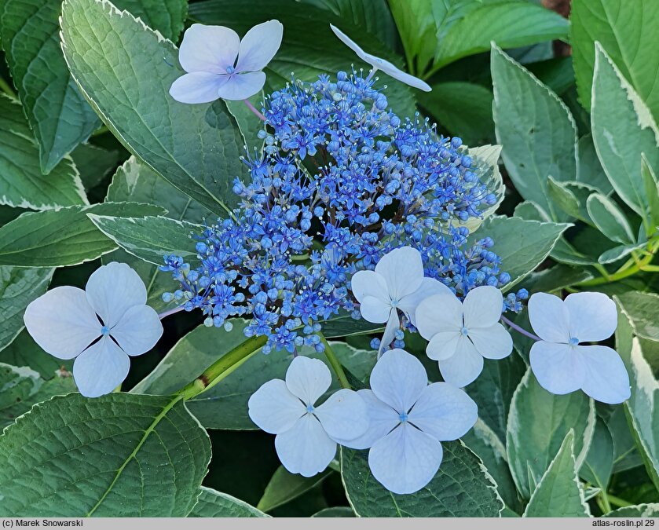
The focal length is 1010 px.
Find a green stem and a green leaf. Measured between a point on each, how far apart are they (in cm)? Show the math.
Green stem: pixel (222, 367), depth: about 27.0 cm
Green leaf: pixel (237, 382), depth: about 32.0 cm
Gap in the image plane: about 1.0 cm
Depth gap = 32.0 - 27.0 = 5.0 cm
Total distance = sqrt(gap in the image plane^2 + depth gap^2) = sqrt(1.0^2 + 5.0^2) = 5.1 cm
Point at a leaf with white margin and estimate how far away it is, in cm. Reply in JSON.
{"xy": [532, 131], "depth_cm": 35.5}
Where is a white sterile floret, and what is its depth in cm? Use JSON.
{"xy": [409, 422], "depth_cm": 24.6}
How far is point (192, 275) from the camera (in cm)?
24.6
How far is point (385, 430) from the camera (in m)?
0.245
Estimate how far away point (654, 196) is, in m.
0.315
